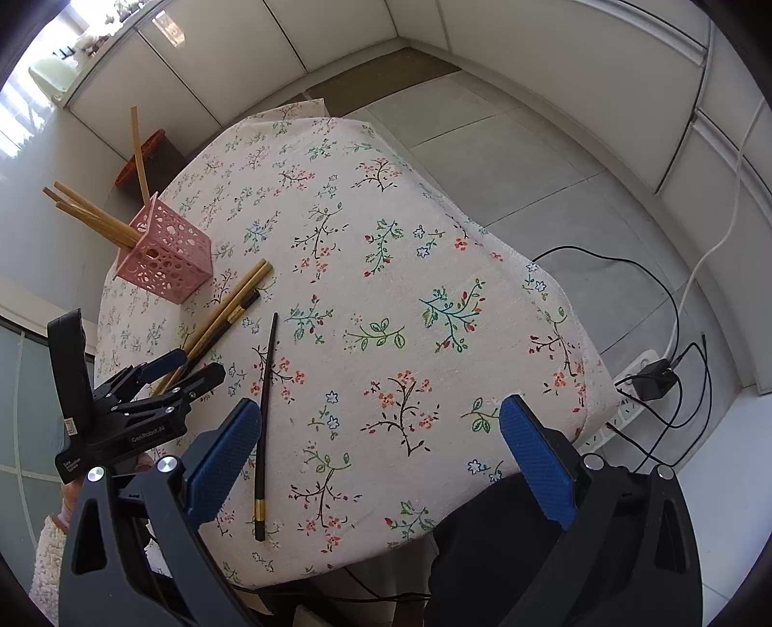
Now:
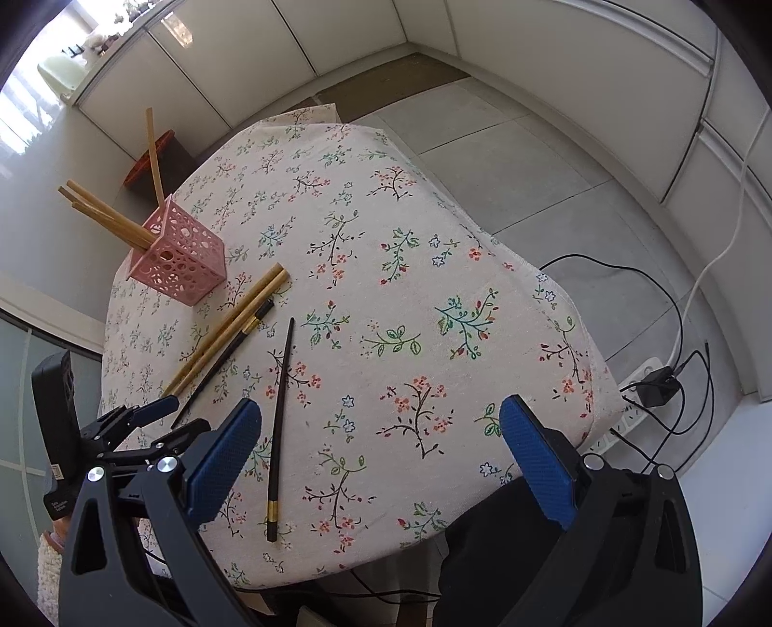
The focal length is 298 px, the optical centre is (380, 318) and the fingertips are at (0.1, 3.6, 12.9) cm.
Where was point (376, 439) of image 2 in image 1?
[361, 436]
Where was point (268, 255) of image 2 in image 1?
[253, 251]
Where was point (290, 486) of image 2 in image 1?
[276, 485]
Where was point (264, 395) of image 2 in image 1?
[249, 392]
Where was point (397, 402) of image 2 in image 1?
[381, 397]
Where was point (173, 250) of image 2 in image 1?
[158, 247]
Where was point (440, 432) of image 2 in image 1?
[426, 429]
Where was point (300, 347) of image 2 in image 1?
[284, 342]
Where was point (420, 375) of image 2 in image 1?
[404, 370]
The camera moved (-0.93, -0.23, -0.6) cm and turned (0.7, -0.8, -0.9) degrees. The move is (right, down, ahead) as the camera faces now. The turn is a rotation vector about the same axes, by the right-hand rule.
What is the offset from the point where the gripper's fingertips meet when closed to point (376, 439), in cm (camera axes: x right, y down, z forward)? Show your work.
In image 1: (361, 436)
Lens distortion: too large to triangulate
Estimated depth: about 19.8 cm
Right of the camera: about -0.3 cm
Down from the camera: about 8.6 cm
Offset = (right, down, depth) - fingertips = (-0.3, 8.6, 19.8) - (0.1, 3.6, 12.9) = (-0.4, 5.0, 6.9) cm
Is that point where the fingertips would close? no
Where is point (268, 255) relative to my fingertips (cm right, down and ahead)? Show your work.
In image 1: (253, 251)
Lens distortion: small
Corrected for the turn = (253, 251) rotated by (-0.7, 0.8, 0.9) degrees = (259, 253)
Shift in x = 259 - 268 = -9 px, too small to triangulate
Estimated depth: about 29.4 cm
Right of the camera: about -11.8 cm
Down from the camera: about -6.6 cm
Offset = (right, down, depth) - fingertips = (-11.8, -6.6, 29.4) - (0.1, 3.6, 12.9) = (-11.9, -10.2, 16.5) cm
Is that point where the fingertips would close? no
